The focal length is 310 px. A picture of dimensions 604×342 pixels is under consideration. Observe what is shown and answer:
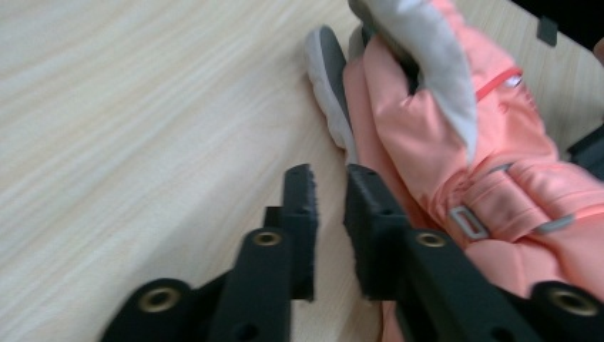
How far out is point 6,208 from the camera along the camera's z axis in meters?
0.14

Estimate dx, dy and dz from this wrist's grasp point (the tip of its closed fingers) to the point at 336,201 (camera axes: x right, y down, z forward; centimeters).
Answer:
(1.1, 1.0, 6.9)

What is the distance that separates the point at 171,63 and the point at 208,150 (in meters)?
0.07

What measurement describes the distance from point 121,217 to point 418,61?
0.17 meters

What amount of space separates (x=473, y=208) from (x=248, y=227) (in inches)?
4.35

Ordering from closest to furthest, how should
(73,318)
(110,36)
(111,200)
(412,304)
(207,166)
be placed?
(412,304), (73,318), (111,200), (207,166), (110,36)

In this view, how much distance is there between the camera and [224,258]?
5.98 inches

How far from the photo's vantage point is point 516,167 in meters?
0.14

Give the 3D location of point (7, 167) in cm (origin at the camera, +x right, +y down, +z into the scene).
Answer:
(-13.9, -0.2, 14.5)

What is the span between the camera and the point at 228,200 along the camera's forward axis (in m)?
0.17

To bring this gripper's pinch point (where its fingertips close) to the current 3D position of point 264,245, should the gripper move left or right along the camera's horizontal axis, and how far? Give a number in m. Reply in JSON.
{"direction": "left", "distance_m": 0.018}

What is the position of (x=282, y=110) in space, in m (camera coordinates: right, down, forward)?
(-0.013, -0.040, 0.201)

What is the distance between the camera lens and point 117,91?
176 millimetres

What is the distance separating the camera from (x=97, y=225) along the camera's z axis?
0.14 metres

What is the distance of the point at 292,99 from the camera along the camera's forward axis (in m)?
0.21

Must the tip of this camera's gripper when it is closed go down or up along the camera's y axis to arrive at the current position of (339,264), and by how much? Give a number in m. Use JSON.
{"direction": "down", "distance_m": 0.042}

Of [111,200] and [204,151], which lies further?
[204,151]

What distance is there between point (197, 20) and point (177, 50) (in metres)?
0.03

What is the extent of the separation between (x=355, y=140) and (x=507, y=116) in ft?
0.26

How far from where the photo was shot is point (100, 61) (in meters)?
0.18

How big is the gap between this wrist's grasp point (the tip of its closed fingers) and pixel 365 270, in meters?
0.04

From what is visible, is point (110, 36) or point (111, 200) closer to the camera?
point (111, 200)

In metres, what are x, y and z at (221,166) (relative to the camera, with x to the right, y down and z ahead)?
(-0.045, -0.003, 0.173)

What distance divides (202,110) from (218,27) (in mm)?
73

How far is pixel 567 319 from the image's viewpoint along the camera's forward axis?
5.3 centimetres

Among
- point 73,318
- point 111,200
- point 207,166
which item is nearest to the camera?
point 73,318

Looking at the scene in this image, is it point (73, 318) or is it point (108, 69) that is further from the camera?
point (108, 69)
